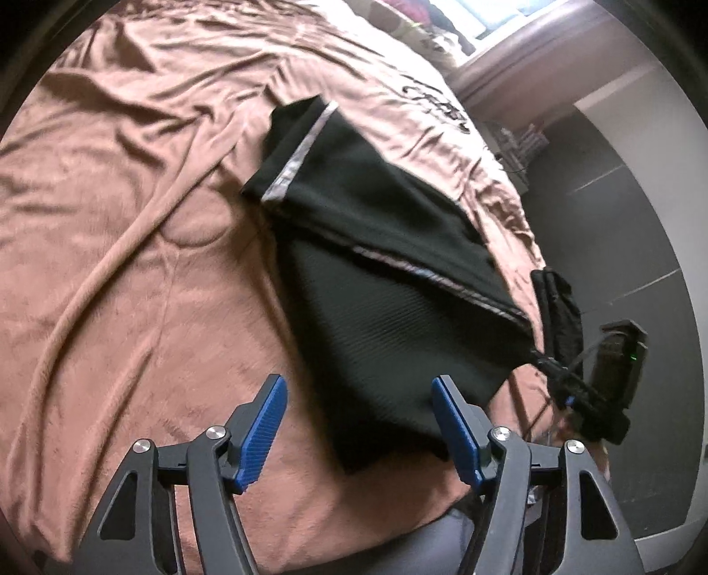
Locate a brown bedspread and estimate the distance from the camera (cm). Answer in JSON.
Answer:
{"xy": [132, 274], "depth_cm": 12.5}

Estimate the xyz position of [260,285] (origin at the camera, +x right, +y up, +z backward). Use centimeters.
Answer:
(-6.5, 1.3, -17.6)

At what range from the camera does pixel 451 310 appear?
20.9 cm

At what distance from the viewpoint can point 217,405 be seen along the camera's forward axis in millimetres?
133

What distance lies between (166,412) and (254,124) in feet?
0.891

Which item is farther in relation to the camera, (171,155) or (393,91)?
(393,91)

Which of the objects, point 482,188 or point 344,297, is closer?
point 344,297

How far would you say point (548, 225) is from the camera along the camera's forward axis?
1.313 meters

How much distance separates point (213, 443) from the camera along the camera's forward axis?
66 mm

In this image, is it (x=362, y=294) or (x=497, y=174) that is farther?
(x=497, y=174)

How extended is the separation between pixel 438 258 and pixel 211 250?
0.172 m

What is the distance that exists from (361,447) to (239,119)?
1.015 ft

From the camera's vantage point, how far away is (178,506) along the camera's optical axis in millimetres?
93

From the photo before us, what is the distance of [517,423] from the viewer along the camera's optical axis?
0.308m

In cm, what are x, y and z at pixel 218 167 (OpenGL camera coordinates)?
(-11.3, 11.3, -18.2)

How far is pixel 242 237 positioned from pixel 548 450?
0.209 meters

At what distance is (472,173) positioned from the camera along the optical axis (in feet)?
1.617

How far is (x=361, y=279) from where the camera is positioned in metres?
0.184
